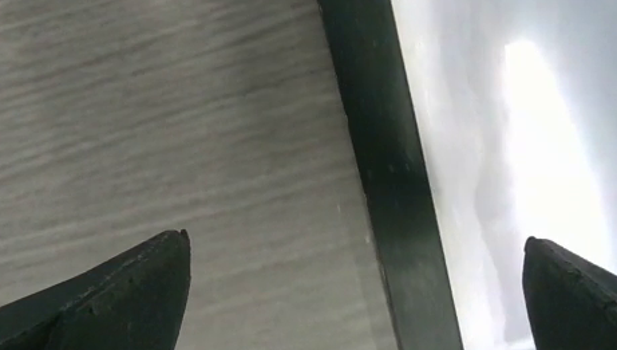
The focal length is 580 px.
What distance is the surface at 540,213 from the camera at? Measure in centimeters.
18.9 cm.
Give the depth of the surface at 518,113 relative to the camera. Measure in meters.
0.183 m.
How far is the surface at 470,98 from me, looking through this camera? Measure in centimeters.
18.2 cm.
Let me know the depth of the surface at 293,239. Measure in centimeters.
20.0 cm.
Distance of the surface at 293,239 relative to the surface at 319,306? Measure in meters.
0.027 m.
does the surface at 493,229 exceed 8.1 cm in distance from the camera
Yes.
